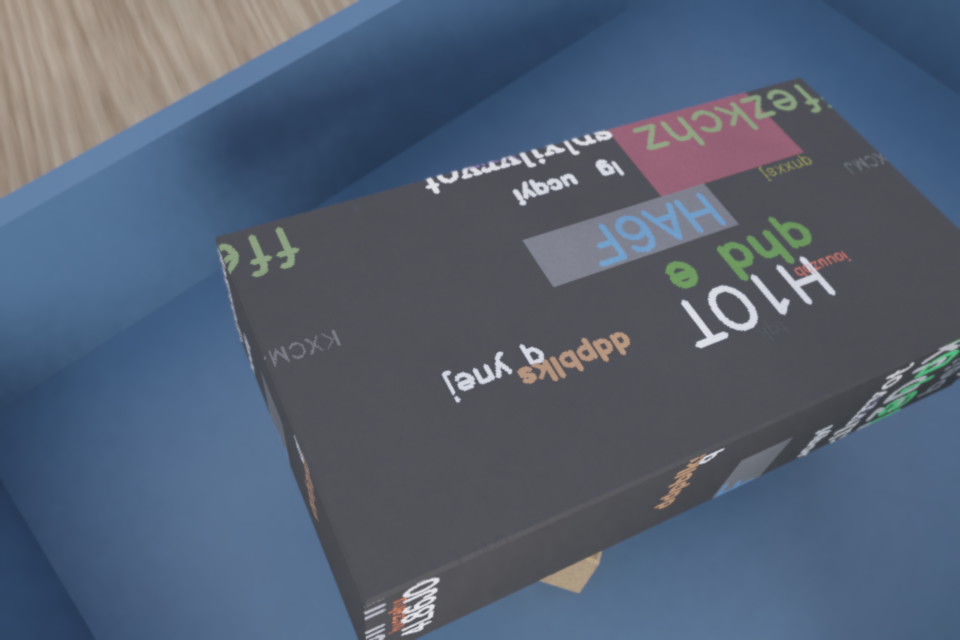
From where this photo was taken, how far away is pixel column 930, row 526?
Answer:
263mm.
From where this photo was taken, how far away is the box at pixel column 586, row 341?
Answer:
182mm.
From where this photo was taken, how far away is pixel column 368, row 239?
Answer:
193mm.
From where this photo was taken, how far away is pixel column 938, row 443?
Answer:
276mm.
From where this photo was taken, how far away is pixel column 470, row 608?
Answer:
180mm.
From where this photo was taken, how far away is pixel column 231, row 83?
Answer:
252mm.
